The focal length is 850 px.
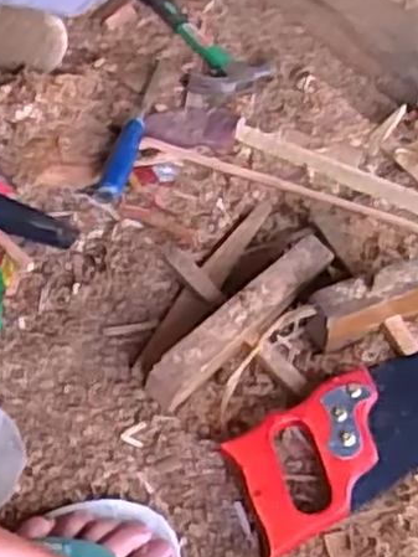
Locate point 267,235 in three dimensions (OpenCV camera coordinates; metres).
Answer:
(0.053, -0.041, 0.787)

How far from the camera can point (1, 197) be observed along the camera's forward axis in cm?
80.1

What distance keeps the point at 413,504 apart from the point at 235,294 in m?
0.203

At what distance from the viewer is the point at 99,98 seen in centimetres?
88.9

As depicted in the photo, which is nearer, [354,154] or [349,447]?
[349,447]

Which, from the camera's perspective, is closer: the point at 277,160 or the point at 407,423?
the point at 407,423

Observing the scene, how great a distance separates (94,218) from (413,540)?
1.263ft

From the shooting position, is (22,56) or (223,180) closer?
(223,180)

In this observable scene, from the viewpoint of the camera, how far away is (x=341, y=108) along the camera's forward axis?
87.5cm

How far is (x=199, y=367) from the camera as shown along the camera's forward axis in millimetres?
666

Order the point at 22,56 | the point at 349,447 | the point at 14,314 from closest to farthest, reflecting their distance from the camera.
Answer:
the point at 349,447
the point at 14,314
the point at 22,56

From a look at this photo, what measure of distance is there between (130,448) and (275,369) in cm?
13.3

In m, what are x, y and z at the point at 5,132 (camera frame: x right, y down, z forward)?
(-0.205, -0.147, 0.839)

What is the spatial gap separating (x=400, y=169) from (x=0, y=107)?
406mm

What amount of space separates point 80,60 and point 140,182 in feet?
0.753

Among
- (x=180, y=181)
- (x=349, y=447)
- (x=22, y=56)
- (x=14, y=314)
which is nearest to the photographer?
(x=349, y=447)

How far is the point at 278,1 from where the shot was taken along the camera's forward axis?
1006 mm

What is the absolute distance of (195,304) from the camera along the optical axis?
2.354 ft

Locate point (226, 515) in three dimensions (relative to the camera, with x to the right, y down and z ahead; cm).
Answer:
(1.2, 17.5, 65.0)

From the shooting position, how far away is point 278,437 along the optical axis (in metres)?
0.685

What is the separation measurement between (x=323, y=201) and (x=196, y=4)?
12.79 inches

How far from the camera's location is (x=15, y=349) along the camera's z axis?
2.342ft

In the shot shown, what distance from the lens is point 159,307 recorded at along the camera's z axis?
0.733m
